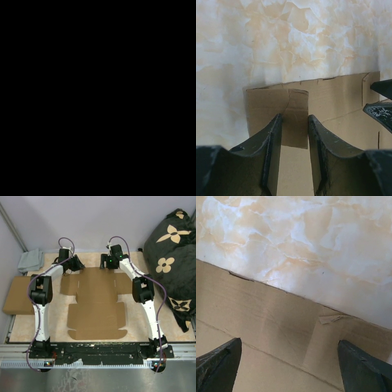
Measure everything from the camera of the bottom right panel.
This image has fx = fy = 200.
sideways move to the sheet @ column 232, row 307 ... Left: 2.1 inches.
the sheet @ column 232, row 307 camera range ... 7.4 inches.
